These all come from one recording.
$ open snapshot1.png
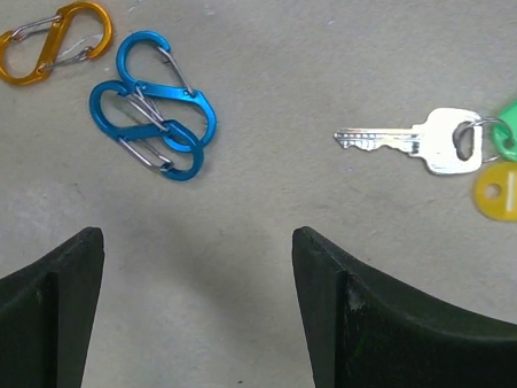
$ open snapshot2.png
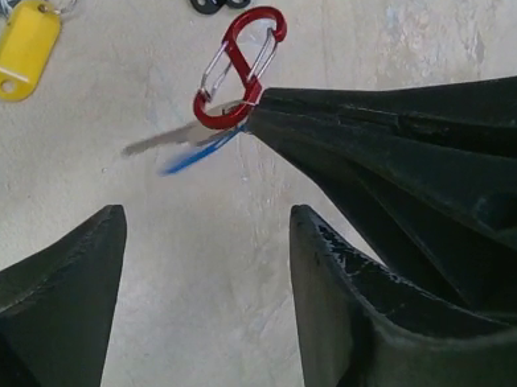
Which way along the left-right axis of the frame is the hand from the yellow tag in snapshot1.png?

left

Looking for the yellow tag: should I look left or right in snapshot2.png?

left

